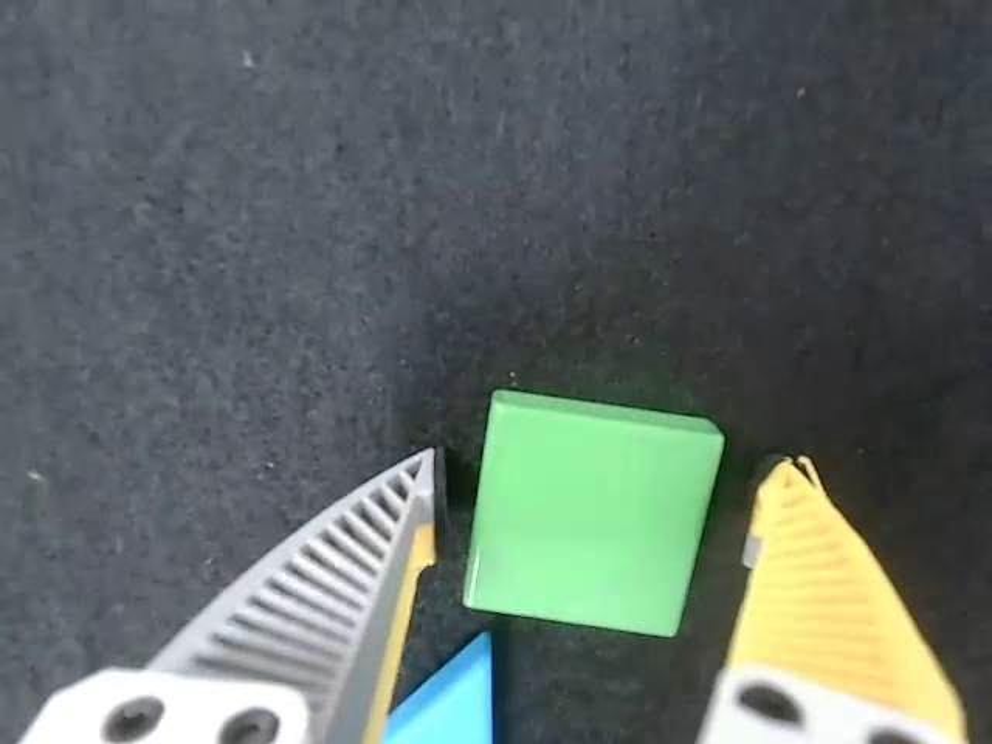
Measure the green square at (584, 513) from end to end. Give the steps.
Actual span ≈ 3.8 cm
Edges: (478, 498), (701, 530)
Span in pixels = √((701 − 478)² + (530 − 498)²) = 225 px
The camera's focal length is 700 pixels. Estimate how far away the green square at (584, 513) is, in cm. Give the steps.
Depth = focal length × actual span / span in pixels = 700 × 3.8 / 225 = 11.8 cm
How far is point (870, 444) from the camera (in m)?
0.13
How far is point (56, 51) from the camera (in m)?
0.12
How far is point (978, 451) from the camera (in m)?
0.13
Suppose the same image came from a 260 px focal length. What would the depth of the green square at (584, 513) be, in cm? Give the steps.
Depth = focal length × actual span / span in pixels = 260 × 3.8 / 225 = 4.4 cm
